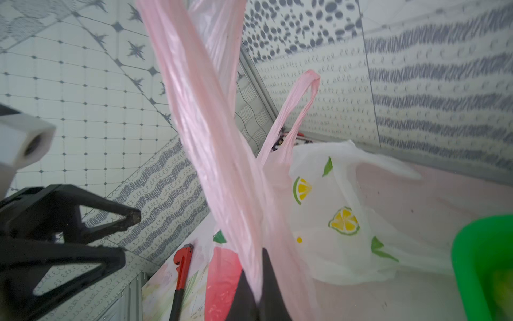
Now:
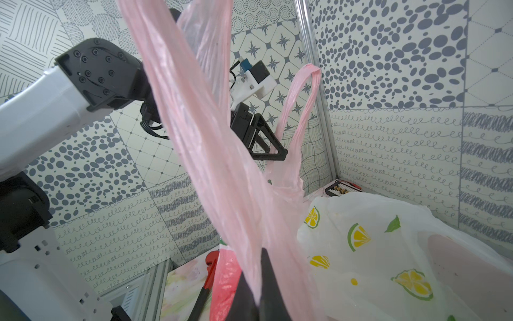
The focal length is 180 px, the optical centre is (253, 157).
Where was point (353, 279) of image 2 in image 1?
[298, 237]
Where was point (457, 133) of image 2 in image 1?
[363, 62]
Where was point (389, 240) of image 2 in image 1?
[326, 182]
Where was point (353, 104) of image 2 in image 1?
[272, 52]
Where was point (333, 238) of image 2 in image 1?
[282, 197]
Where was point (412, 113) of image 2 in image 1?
[324, 50]
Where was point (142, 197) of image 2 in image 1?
hidden
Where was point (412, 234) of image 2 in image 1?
[343, 170]
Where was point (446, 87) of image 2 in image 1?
[344, 15]
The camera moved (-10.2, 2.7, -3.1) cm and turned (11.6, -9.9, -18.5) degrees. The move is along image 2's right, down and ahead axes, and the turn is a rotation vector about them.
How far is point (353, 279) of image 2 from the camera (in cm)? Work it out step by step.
Same point in image 1: (298, 237)
Lens distortion: small, but non-square pixels can throw off triangulation
Estimated depth ≈ 32.6 cm
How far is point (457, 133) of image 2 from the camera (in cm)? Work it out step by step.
Same point in image 1: (363, 62)
Lens distortion: small, but non-square pixels can throw off triangulation
Estimated depth ≈ 36.7 cm
